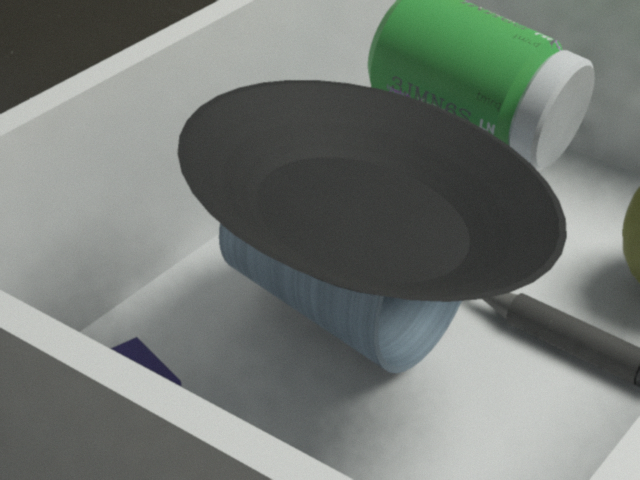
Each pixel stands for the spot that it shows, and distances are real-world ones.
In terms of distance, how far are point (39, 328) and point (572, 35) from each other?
38.3cm

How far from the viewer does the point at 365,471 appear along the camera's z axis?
0.51 meters

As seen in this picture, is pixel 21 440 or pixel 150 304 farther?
pixel 150 304

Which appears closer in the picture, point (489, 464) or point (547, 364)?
point (489, 464)

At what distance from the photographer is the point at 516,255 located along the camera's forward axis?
1.567 ft

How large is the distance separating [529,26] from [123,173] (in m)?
0.25

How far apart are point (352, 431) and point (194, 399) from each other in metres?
0.17

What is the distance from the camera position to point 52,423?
1.359ft

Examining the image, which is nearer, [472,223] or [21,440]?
[21,440]

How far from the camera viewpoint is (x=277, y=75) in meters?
0.65

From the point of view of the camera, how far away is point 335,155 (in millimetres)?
530

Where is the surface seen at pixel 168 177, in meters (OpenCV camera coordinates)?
(-0.072, -0.030, 0.601)

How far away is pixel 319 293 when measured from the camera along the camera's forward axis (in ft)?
1.76

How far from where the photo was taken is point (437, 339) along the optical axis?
1.888ft

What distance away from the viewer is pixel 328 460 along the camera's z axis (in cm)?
51.9

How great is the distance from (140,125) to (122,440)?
0.21 m

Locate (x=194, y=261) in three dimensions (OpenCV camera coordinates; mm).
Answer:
(-63, 11, 632)
